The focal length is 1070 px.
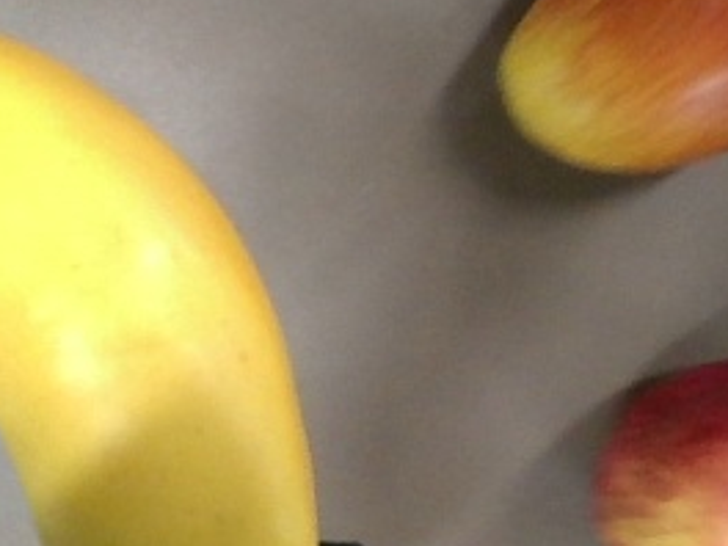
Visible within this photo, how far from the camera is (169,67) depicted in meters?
0.27

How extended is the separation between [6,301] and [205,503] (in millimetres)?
33

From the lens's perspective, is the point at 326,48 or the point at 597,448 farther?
the point at 597,448

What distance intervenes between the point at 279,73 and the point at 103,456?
167 mm

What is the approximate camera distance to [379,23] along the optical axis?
27.1cm

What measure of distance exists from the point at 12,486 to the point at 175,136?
0.11 meters

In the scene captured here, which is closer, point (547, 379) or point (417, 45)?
point (417, 45)

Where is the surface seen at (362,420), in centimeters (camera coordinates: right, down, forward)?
(-0.1, 4.0, 29.8)

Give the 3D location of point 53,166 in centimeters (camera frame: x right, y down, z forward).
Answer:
(-3.6, -1.2, 12.2)

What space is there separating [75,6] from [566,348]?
0.518ft

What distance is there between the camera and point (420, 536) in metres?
0.31

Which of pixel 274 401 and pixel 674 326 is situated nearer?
pixel 274 401

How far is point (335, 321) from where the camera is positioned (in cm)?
29.1

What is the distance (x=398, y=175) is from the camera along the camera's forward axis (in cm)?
28.1

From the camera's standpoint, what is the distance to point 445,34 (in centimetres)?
27.2

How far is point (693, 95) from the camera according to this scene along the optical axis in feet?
0.74

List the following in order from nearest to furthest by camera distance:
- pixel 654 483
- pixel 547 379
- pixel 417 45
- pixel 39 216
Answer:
pixel 39 216 < pixel 654 483 < pixel 417 45 < pixel 547 379

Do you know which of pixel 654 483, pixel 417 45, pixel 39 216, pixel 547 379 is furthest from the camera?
pixel 547 379

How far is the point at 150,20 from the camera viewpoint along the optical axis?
0.27 metres

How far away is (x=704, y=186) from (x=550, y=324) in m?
0.05

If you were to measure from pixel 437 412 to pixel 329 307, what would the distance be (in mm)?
42

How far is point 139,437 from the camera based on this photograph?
12.3cm

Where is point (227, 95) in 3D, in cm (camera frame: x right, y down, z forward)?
(-3.6, -4.6, 27.6)
